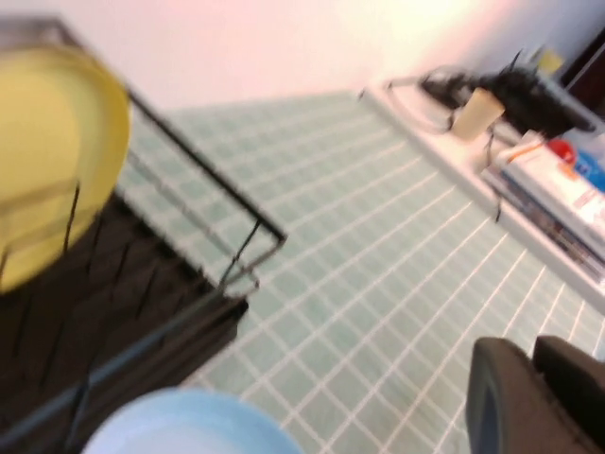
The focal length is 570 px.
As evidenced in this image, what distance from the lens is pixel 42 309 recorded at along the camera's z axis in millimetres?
481

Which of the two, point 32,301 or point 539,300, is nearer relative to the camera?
point 32,301

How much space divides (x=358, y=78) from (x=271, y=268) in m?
0.662

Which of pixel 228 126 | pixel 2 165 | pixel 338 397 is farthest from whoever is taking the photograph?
pixel 228 126

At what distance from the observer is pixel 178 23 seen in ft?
2.357

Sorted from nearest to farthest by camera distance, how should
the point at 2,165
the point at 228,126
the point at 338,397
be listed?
the point at 2,165, the point at 338,397, the point at 228,126

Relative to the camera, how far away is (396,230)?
0.894 m

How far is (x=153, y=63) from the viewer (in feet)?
2.402

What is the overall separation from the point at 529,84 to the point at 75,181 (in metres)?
1.330

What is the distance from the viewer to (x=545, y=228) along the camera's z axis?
3.688 feet

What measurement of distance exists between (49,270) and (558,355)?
49.0 centimetres

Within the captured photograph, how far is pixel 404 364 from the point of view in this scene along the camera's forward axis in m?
0.660

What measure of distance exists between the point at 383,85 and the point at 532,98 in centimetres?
44.0

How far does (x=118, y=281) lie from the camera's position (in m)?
0.540

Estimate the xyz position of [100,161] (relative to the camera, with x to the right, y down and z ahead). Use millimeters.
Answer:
(-168, -59, 477)

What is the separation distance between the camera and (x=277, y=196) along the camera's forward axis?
2.607 ft

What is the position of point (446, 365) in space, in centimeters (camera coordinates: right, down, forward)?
(17.1, 16.1, 69.8)

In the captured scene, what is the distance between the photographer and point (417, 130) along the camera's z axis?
47.69 inches

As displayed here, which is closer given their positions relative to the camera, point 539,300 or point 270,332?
point 270,332

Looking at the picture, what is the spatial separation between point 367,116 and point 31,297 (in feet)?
2.782

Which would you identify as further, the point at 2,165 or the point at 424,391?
the point at 424,391

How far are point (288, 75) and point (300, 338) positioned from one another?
0.542 meters

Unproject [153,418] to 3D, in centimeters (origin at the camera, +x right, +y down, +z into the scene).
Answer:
(-11.0, 13.6, 42.3)
